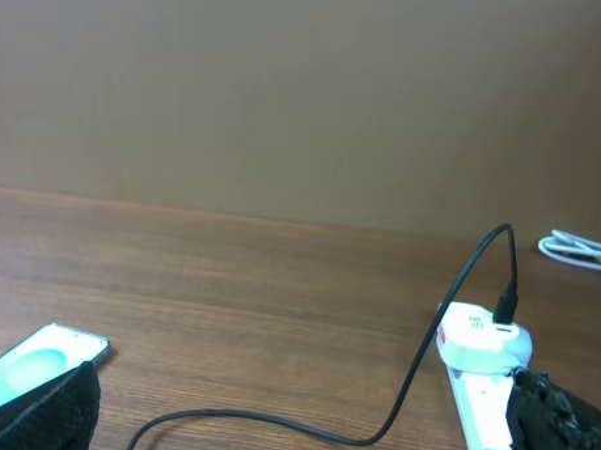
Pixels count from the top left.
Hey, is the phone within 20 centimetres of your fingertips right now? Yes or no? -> No
